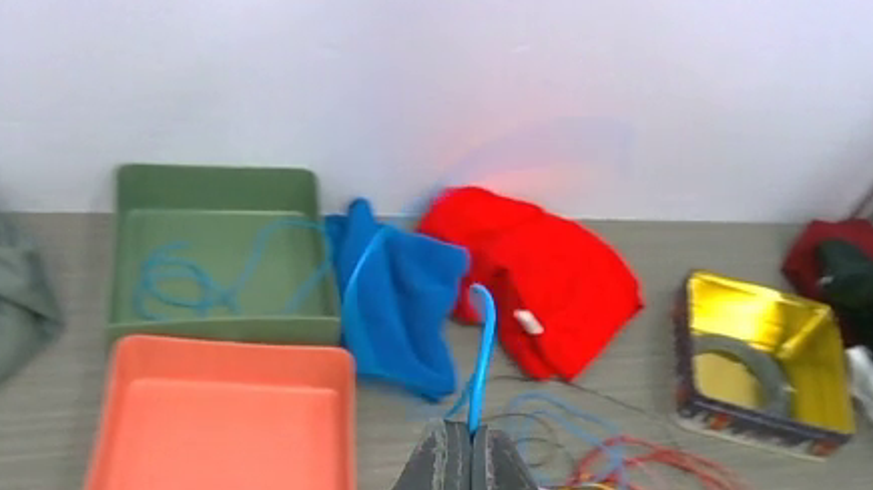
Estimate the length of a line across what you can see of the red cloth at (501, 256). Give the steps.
True size ≈ 22.5 cm
Opposite edges: (433, 202), (608, 341)
Size in the image = sqrt((608 - 433)^2 + (341 - 202)^2) = 223 px
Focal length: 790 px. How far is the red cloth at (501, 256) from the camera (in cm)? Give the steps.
Distance = focal length * true size / size in the image = 790 * 22.5 / 223 = 79.7 cm
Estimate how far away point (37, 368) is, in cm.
63.6
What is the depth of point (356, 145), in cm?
75.7
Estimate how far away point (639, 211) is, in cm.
92.8
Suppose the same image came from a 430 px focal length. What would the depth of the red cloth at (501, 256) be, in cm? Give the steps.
Distance = focal length * true size / size in the image = 430 * 22.5 / 223 = 43.4 cm
